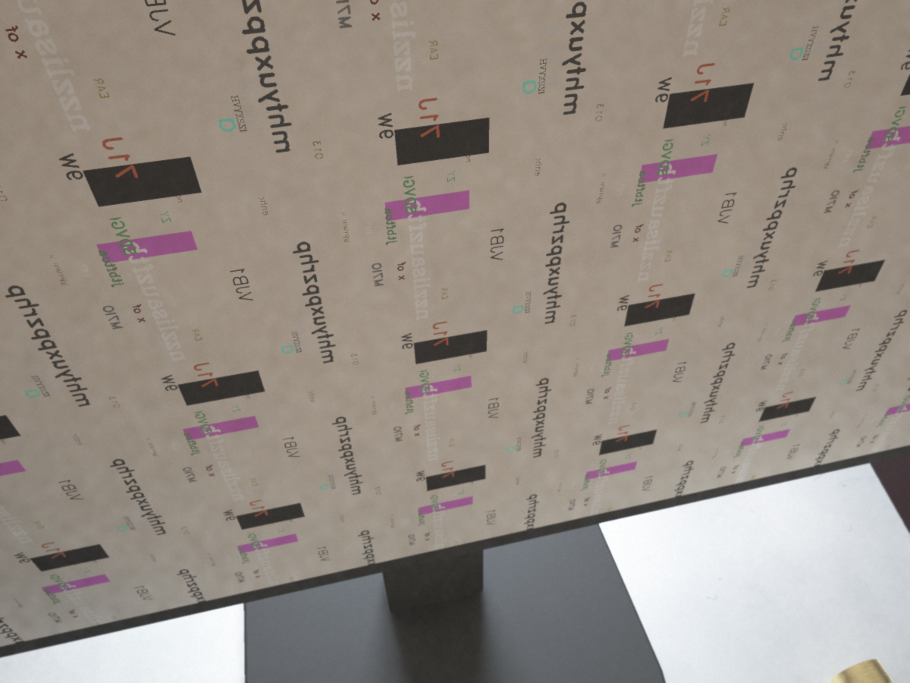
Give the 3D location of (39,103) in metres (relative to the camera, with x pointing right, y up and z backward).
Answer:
(-0.098, 0.056, -0.164)

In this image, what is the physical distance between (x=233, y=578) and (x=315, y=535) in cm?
4.6

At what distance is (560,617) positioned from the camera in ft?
1.295

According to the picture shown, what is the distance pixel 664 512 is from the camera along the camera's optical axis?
45.3 cm

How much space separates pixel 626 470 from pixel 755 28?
0.205 metres

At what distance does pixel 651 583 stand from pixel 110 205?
36.2 cm

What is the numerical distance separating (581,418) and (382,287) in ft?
0.383

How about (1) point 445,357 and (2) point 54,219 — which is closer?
(2) point 54,219

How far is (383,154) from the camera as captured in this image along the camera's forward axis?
0.633 ft

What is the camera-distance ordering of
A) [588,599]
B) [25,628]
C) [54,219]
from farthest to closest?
[588,599] → [25,628] → [54,219]

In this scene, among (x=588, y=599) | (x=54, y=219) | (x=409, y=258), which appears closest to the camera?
(x=54, y=219)

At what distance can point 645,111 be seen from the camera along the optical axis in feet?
0.665

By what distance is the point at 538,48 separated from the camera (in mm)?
182

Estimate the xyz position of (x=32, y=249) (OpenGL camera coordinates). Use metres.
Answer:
(-0.114, 0.025, -0.188)

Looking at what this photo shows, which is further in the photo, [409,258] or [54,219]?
[409,258]

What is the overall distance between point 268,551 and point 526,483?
0.120m

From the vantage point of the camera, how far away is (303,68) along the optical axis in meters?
0.172

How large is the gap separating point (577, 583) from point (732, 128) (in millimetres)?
285

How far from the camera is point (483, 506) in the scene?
0.326m

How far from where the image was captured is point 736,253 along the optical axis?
25.1cm

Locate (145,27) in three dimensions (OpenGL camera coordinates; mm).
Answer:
(-70, 71, -158)

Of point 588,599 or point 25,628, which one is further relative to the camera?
point 588,599

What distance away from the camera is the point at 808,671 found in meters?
0.380
